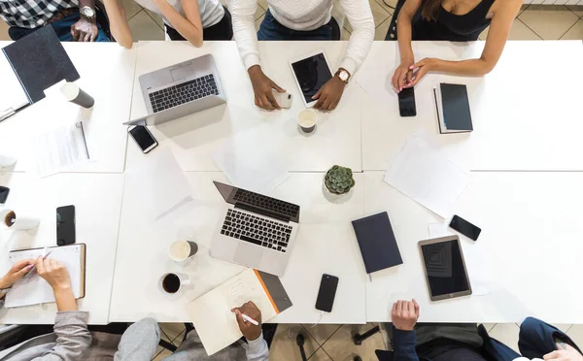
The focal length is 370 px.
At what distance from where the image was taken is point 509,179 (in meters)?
1.59

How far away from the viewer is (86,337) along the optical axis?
151 centimetres

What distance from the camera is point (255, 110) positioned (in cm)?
169

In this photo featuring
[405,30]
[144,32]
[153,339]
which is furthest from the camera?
[144,32]

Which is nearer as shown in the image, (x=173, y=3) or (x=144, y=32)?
(x=173, y=3)

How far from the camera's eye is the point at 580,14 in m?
2.74

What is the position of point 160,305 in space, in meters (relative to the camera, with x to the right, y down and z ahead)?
(-0.53, 0.51, 1.51)

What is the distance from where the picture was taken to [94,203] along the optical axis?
1599mm

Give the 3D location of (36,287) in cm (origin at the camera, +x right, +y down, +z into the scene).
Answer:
(-105, 44, 152)

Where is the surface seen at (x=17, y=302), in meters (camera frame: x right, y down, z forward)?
(-1.11, 0.50, 1.51)

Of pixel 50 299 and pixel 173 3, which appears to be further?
pixel 173 3

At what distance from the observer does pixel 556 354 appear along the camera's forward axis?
1298 mm

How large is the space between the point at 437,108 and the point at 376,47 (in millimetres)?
415

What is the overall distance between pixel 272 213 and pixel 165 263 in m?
0.49

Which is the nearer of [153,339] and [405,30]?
[153,339]

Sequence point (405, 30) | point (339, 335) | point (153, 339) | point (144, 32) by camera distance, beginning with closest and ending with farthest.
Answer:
point (153, 339) → point (405, 30) → point (339, 335) → point (144, 32)

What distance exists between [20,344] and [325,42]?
1.83 m

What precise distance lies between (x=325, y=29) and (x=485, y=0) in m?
0.77

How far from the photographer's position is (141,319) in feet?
4.88

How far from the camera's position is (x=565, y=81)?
5.52ft

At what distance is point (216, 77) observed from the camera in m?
1.69

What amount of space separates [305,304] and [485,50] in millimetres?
1344

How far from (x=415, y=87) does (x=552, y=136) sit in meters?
0.63
